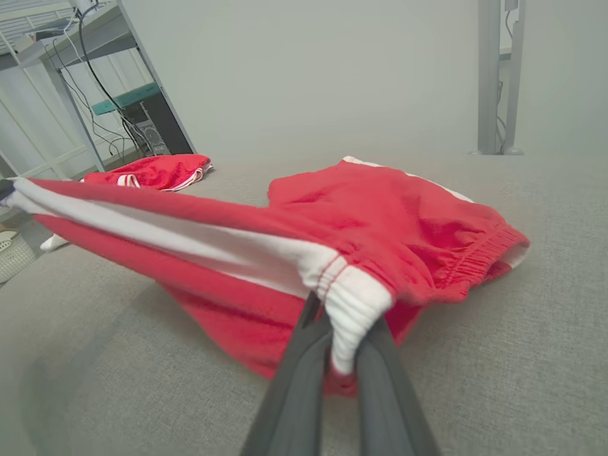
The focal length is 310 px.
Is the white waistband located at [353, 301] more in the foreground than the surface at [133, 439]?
Yes.
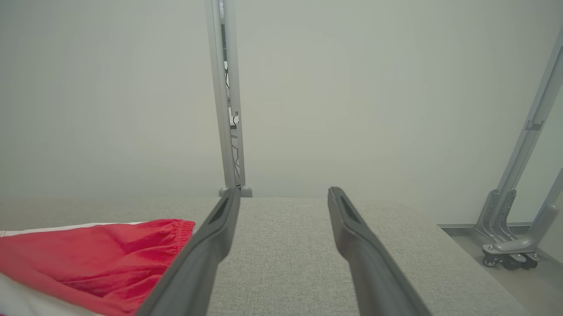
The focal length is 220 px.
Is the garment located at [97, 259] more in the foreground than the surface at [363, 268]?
No.
